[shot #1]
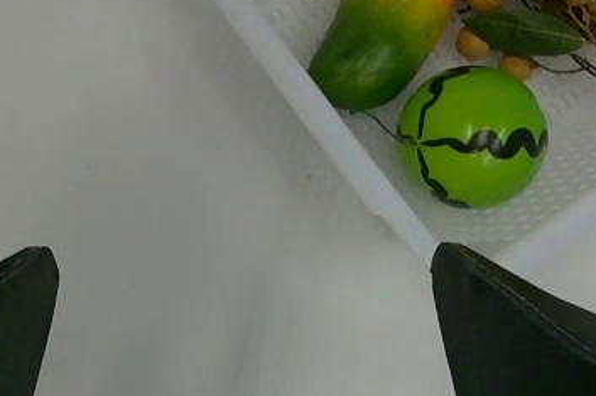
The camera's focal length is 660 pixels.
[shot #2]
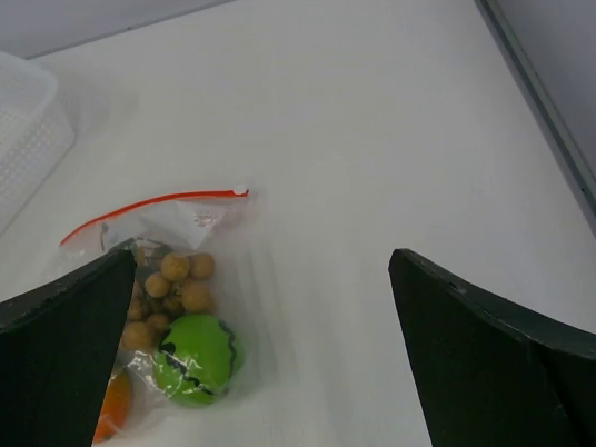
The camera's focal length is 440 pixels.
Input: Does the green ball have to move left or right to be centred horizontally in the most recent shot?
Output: right
